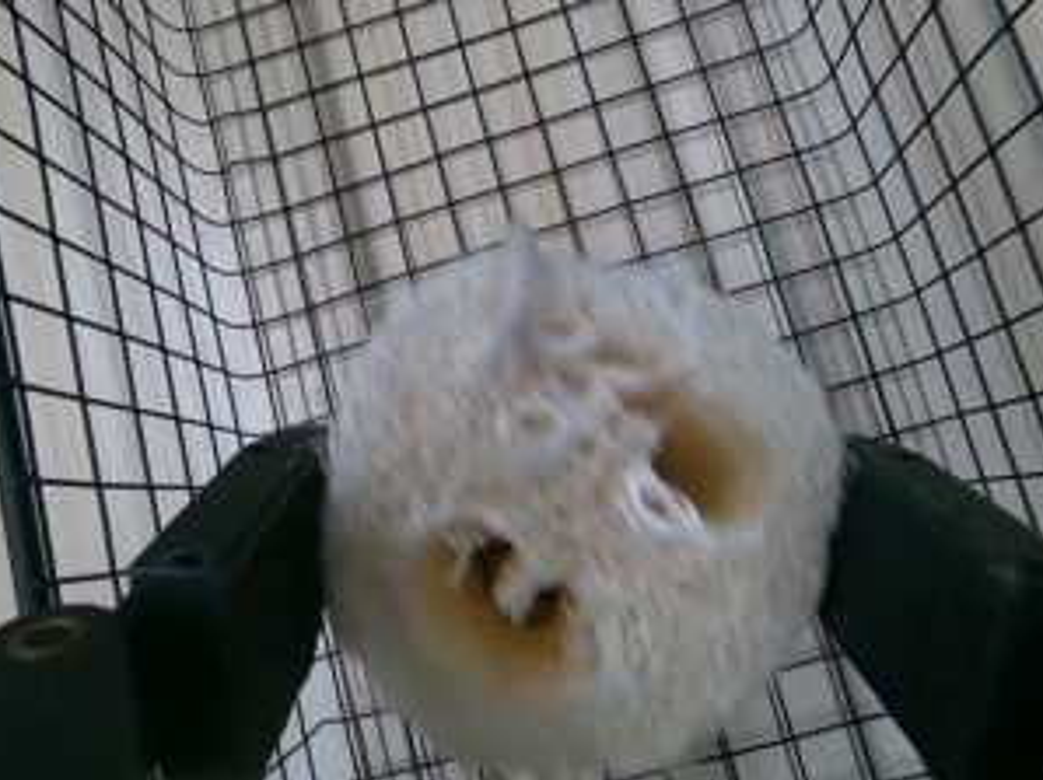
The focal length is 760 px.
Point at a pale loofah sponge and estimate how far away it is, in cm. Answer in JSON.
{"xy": [586, 445], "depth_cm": 7.0}
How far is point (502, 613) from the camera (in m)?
0.075
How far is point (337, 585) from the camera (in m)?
0.077
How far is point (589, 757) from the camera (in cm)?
7.2
